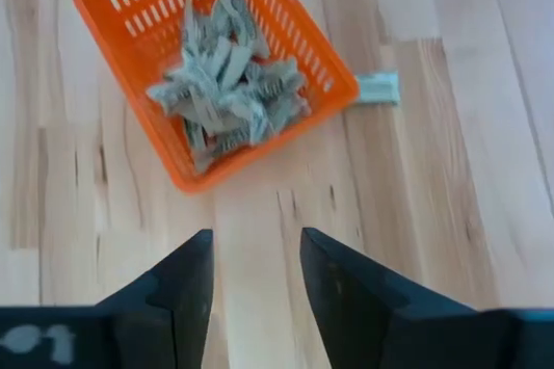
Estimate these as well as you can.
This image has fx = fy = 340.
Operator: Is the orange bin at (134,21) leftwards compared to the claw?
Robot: yes
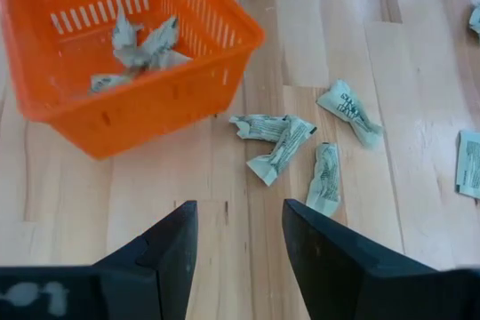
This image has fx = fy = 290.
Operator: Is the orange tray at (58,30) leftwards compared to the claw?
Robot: yes
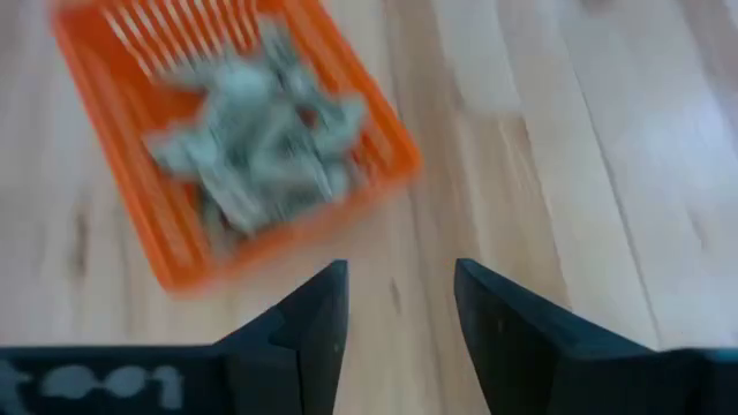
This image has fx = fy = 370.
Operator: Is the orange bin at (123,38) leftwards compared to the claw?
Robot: yes
